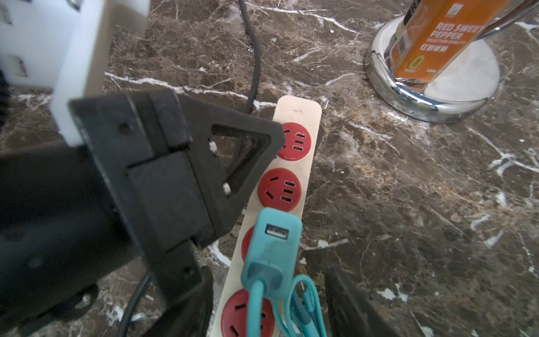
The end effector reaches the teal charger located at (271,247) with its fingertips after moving 1 mm right, 9 mm up and 8 mm forward.
